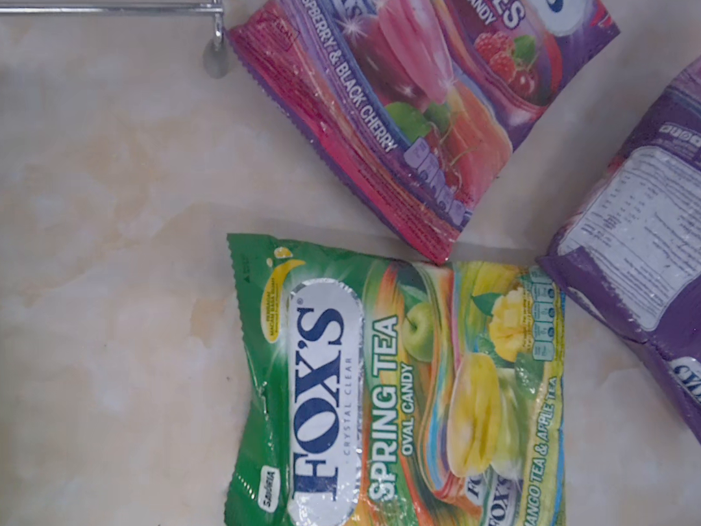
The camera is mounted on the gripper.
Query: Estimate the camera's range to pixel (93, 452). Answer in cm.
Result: 16.7
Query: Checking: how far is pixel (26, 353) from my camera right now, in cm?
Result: 16.1
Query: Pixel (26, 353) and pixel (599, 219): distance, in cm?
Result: 27.0
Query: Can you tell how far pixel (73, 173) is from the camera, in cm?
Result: 17.6
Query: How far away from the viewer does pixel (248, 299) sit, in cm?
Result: 18.5
